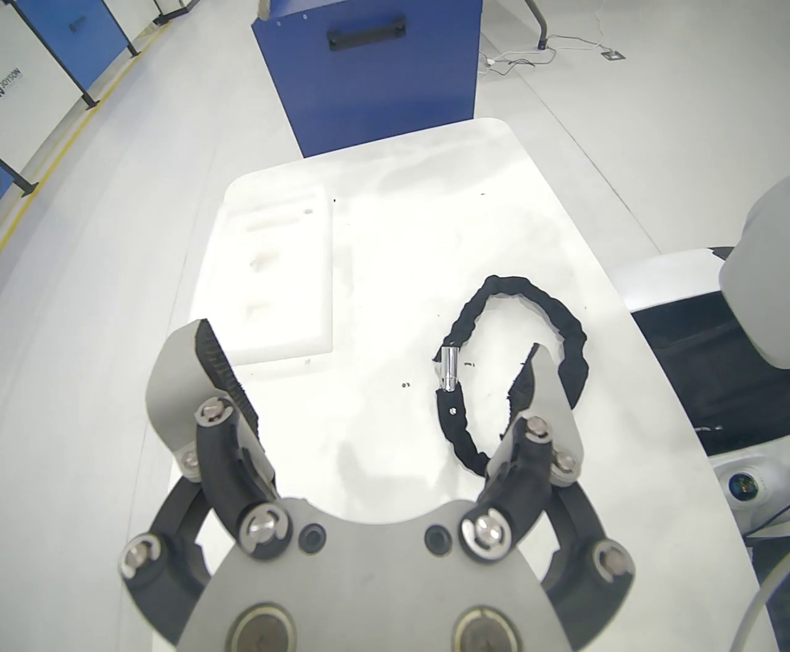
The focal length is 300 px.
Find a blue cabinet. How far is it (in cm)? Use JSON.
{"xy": [383, 79], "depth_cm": 56.1}
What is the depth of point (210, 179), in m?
1.752
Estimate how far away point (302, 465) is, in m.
0.332
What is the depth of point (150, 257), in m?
1.520
